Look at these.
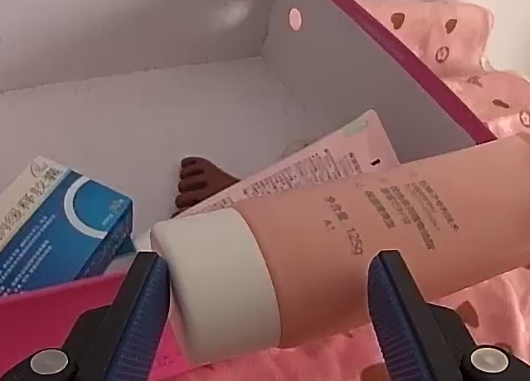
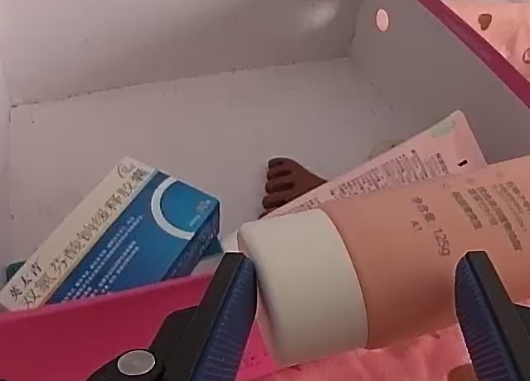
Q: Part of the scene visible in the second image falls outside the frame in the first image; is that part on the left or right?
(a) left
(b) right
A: (a)
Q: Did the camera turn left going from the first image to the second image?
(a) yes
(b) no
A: (a)
